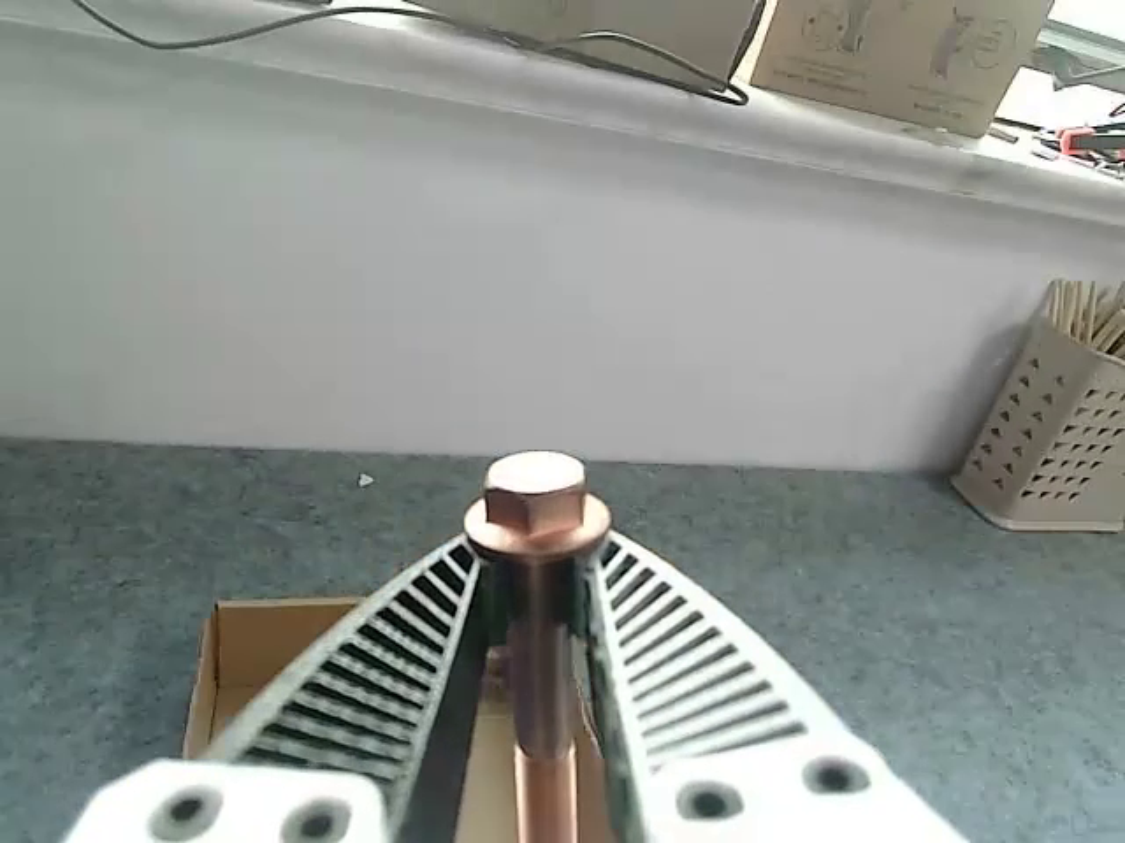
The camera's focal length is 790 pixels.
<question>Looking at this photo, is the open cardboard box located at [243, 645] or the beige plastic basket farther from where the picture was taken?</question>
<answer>the beige plastic basket</answer>
